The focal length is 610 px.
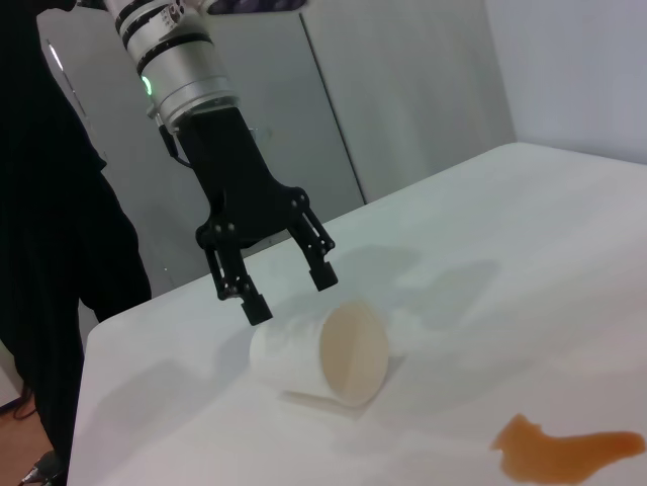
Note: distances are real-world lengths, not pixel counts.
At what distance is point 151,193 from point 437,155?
3.357 ft

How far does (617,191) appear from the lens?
591mm

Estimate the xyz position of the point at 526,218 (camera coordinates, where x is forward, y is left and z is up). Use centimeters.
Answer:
(60.4, -19.2, 2.6)

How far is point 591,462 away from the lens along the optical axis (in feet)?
1.04

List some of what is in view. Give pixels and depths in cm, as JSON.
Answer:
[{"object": "pale cream cup", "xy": [321, 354], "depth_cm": 40.1}]

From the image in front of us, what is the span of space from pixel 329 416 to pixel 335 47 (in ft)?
5.06

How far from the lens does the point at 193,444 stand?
441mm

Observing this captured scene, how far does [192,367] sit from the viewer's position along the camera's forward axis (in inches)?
21.48

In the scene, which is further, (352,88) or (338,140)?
(338,140)

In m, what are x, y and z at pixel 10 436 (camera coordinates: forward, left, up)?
(2.075, 1.074, -0.645)

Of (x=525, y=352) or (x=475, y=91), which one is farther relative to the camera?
(x=475, y=91)

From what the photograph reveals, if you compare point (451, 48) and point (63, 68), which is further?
point (63, 68)

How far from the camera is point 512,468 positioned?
13.00 inches

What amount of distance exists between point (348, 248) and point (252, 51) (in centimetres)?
145.3

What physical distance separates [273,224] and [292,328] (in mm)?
78

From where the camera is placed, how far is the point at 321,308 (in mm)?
569

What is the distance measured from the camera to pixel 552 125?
74.1 cm

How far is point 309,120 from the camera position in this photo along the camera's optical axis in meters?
2.08
